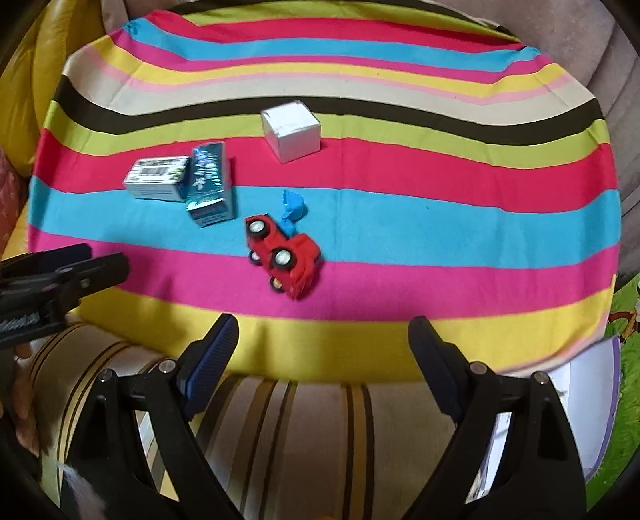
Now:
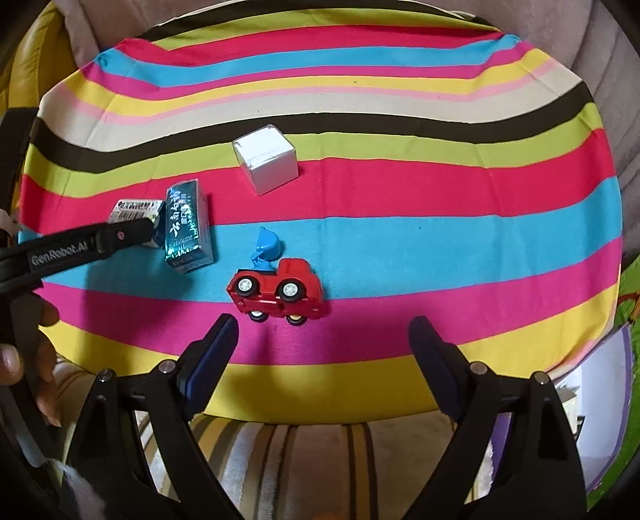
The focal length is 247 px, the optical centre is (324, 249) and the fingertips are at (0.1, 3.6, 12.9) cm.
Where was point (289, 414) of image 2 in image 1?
[289, 371]
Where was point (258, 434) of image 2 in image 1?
[257, 387]
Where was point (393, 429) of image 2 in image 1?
[392, 393]
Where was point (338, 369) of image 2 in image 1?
[340, 331]
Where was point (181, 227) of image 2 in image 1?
[205, 181]
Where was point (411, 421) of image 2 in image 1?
[411, 389]
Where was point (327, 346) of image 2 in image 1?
[332, 305]
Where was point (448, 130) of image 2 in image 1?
[461, 127]
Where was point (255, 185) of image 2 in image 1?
[278, 153]
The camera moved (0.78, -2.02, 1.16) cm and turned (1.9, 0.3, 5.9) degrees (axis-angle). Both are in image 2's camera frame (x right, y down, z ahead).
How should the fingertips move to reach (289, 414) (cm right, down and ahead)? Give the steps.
Match in image 1: (289, 371)
Lens distortion: too large to triangulate
Depth by eye ≈ 12.8 cm
Right of the camera ≈ -2.2 cm
Down from the camera ≈ 10.3 cm
From the fingertips = (right, down, depth) - fingertips = (-2.2, 10.3, 12.8) - (0.1, 3.6, 12.9) = (-2.3, 6.7, -0.1) cm
Between the fingers? no
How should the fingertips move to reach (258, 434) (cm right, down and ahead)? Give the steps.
Match in image 1: (257, 387)
Lens distortion: too large to triangulate
Depth by eye ≈ 11.1 cm
Right of the camera ≈ -3.8 cm
Down from the camera ≈ 10.9 cm
From the fingertips = (right, down, depth) - fingertips = (-3.8, 10.9, 11.1) - (0.1, 3.6, 12.9) = (-3.9, 7.3, -1.8) cm
Between the fingers? no
